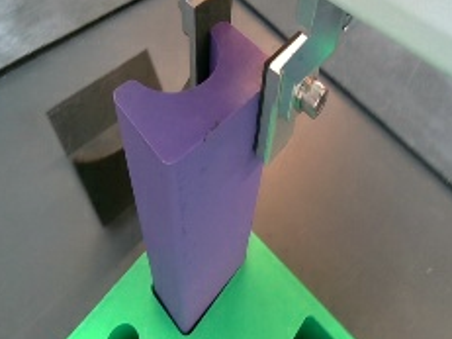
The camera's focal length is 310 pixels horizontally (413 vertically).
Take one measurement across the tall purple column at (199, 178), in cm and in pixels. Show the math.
Actual size ~ 6.2 cm
Edges: (135, 192), (260, 166)
Size in the image = sqrt((260 - 135)**2 + (192 - 166)**2) = 128 px
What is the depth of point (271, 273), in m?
0.23
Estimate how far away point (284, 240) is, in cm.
28.2
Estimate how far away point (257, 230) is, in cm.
28.7
